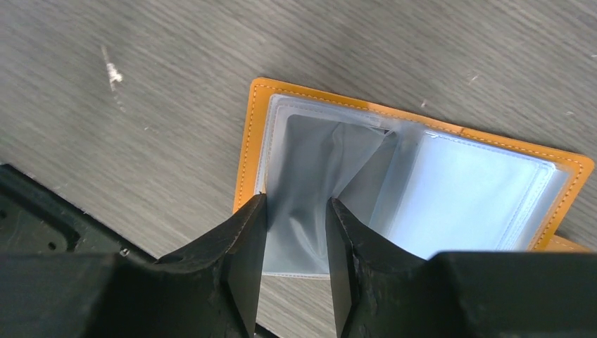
camera range to pixel (236, 40) ... 15 cm.
pixel (228, 17) / pixel (5, 191) distance ... 19 cm.
pixel (228, 17) camera depth ... 15 cm.
pixel (330, 59) or pixel (5, 191) in front ... Pixel (330, 59).
